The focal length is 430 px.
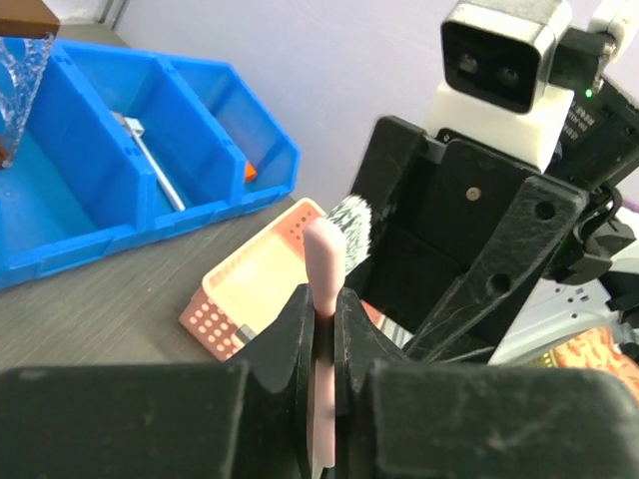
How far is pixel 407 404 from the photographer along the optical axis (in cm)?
3.5

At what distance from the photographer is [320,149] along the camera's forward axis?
80.4 cm

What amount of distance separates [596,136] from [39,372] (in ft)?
0.826

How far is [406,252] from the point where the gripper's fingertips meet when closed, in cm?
7.5

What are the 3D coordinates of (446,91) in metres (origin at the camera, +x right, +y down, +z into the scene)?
(0.058, -0.068, 0.196)

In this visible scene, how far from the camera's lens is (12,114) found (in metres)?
0.438

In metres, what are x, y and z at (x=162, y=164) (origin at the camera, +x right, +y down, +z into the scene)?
(-0.233, -0.112, 0.643)

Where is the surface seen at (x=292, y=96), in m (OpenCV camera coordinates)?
(-0.049, -0.257, 0.776)

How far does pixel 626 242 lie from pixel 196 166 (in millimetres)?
513

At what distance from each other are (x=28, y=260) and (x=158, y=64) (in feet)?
1.123

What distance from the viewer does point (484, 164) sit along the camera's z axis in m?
0.181

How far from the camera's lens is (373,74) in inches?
28.31

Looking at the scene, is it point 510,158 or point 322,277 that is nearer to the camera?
point 322,277

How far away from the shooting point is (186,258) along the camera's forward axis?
22.32 inches

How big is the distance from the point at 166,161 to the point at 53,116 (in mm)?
165

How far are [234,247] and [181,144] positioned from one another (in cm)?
16.6

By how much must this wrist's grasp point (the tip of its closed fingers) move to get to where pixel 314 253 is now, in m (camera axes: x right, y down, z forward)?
(-0.002, -0.015, -0.047)

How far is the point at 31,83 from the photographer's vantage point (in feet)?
1.347

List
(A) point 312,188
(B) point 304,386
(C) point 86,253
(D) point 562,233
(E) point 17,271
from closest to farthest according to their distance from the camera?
(B) point 304,386
(D) point 562,233
(E) point 17,271
(C) point 86,253
(A) point 312,188

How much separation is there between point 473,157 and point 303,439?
5.53 inches

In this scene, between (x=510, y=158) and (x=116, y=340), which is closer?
(x=510, y=158)

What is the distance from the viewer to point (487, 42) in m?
0.160

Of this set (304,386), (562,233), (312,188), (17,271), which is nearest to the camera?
(304,386)

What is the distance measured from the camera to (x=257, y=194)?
0.659 metres

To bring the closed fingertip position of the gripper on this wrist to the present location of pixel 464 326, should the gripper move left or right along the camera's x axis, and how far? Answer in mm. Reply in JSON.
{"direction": "right", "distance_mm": 56}

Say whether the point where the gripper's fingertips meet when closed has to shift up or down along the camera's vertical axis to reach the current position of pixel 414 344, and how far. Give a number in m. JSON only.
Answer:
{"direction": "down", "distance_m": 0.022}

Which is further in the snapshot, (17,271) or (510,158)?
(17,271)
